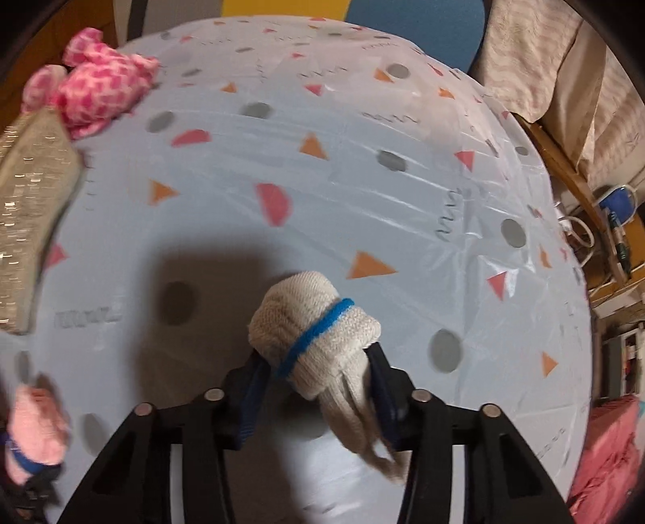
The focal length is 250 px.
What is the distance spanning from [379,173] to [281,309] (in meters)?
0.152

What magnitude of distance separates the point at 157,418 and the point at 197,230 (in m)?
0.121

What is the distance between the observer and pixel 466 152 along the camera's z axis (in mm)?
199

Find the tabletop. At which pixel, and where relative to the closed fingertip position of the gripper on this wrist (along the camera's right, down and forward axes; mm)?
(363,201), offset (34, -97, 49)

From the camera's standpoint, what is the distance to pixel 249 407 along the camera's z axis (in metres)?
0.077

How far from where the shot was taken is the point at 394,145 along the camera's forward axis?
20.5 cm

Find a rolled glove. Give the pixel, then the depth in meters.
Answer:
(314,330), 0.094 meters

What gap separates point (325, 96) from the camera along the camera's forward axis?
0.700 feet

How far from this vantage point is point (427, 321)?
0.155 meters

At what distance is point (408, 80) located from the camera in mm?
218

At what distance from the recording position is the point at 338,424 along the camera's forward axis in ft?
0.292

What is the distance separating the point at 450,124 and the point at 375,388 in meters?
0.275

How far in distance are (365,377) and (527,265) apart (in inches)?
8.34

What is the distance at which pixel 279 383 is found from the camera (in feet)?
0.420

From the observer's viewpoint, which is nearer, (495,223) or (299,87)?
(495,223)

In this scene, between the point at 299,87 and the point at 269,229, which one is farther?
the point at 299,87

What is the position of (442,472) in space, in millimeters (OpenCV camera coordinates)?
(32, 48, 42)

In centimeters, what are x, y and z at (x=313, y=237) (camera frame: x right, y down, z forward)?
(-0.2, -2.9, 16.1)

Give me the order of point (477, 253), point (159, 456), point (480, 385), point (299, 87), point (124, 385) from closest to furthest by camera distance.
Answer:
1. point (159, 456)
2. point (124, 385)
3. point (480, 385)
4. point (477, 253)
5. point (299, 87)
